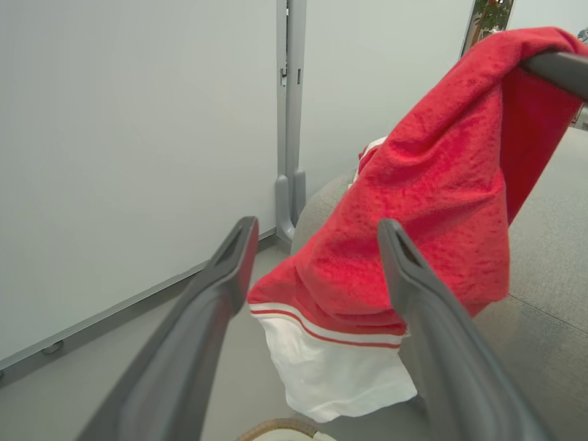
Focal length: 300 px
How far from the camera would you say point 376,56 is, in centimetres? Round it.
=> 89 cm.
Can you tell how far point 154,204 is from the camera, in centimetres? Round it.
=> 61 cm.
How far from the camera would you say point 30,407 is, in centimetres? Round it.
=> 53 cm.
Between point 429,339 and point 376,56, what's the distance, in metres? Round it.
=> 1.00 m.
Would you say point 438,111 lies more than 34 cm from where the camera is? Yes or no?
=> No.
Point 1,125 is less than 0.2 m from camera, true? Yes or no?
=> No.
